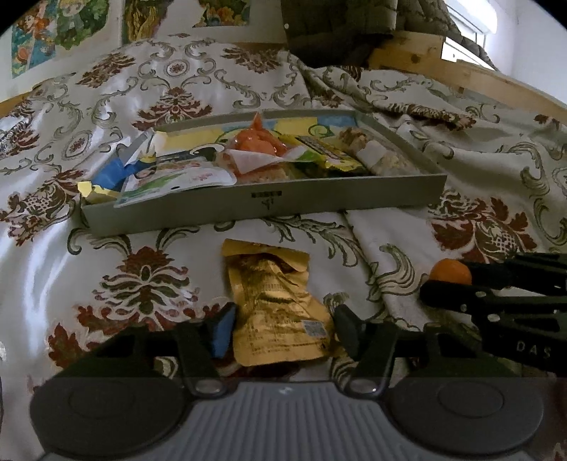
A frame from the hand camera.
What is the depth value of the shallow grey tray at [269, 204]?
About 214 mm
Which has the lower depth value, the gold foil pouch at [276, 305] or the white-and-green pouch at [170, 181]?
The gold foil pouch
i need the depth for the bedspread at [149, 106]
About 426 mm
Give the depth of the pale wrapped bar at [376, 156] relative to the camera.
About 259 mm
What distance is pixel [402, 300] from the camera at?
About 156 mm
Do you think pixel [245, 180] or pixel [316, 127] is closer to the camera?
Pixel [245, 180]
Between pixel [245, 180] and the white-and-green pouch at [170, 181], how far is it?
About 63 mm
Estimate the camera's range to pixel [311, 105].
About 460 mm
